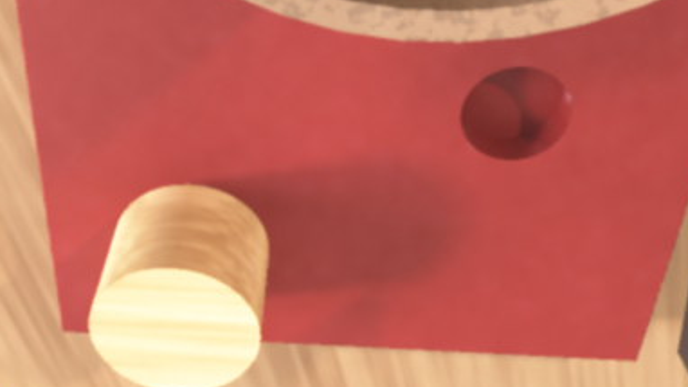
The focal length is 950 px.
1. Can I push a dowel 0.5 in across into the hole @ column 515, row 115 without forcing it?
yes
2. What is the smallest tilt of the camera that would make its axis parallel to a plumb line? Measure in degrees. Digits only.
37
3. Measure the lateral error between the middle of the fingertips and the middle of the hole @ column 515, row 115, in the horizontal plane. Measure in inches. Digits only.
1.4
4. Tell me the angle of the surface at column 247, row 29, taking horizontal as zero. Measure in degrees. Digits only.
0
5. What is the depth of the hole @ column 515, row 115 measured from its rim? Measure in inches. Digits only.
0.3
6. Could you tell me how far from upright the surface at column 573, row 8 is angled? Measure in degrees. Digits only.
90
